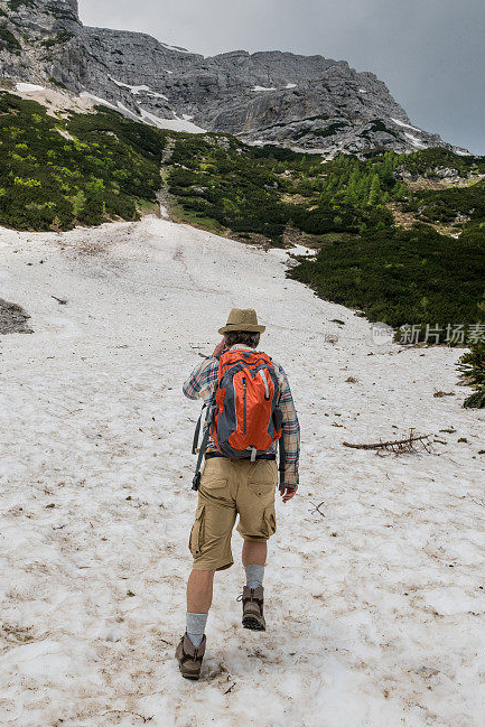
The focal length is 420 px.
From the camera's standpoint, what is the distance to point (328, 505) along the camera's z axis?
578 cm

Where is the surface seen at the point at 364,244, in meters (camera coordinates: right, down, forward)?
(10.55, -10.32, 35.18)

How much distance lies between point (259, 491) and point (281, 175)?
74674mm

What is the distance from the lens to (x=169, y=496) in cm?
572

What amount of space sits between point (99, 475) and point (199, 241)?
2893 cm

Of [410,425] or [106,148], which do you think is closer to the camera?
[410,425]

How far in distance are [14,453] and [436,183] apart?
249ft

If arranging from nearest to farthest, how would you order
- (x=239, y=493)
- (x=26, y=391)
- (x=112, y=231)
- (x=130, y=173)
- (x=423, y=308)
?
(x=239, y=493) < (x=26, y=391) < (x=423, y=308) < (x=112, y=231) < (x=130, y=173)

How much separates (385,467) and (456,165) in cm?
8258

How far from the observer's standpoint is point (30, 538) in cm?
438

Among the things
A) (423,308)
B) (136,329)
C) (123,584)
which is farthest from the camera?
(423,308)

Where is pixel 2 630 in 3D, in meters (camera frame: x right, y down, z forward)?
(-1.73, 1.92, 3.22)

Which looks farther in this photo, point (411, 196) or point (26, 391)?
point (411, 196)

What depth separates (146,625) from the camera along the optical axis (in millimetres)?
3514

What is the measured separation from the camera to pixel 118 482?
5876 mm

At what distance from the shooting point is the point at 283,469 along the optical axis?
352cm

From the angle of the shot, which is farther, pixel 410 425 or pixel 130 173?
pixel 130 173

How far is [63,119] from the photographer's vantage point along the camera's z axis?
55.1m

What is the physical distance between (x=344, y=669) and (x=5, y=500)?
3987 millimetres

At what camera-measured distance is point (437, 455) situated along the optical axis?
756 cm

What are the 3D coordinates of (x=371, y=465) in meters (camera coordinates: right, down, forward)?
(2.15, 1.68, 7.08)

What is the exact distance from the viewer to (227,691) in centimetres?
285

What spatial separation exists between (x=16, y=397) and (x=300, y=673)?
6.69 metres
